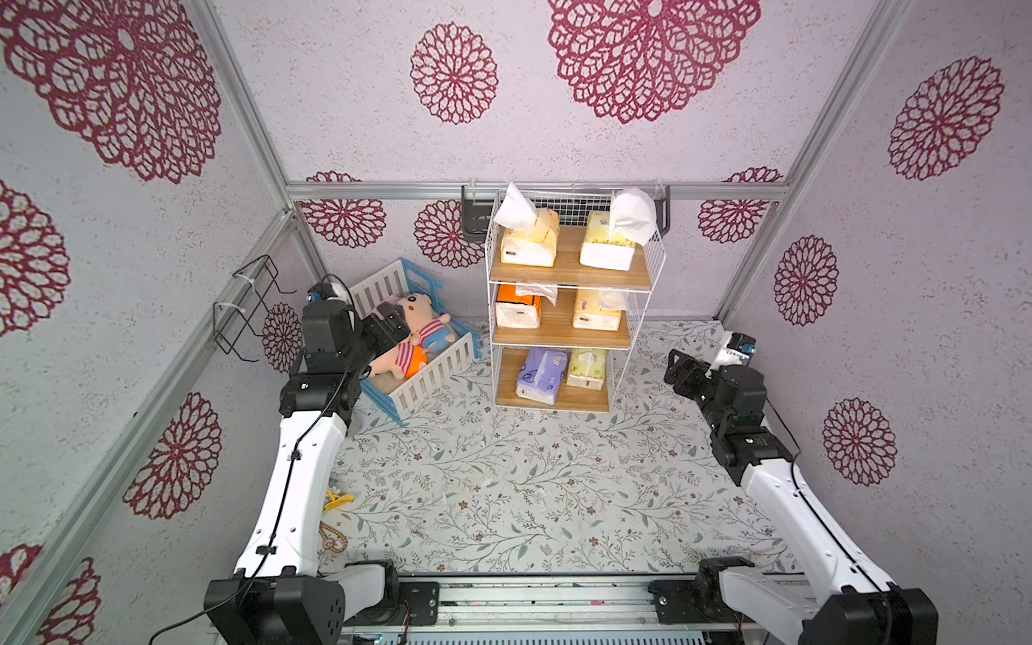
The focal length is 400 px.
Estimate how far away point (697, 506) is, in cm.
87.6
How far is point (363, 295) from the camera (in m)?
1.051
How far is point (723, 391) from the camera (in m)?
0.612
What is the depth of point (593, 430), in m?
0.997
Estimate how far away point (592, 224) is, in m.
0.759
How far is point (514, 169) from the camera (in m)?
0.933
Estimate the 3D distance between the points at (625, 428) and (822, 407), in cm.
42.6
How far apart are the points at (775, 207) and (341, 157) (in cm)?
103.8
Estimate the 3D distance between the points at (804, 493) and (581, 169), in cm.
77.7
